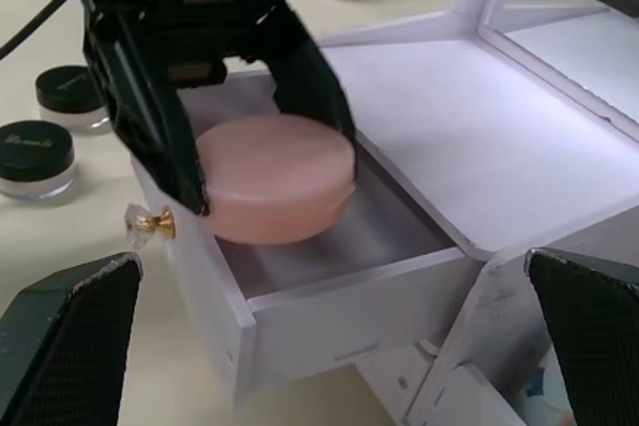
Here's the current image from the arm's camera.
The round pink compact width? (in cm) Leave out the unit.
4.6
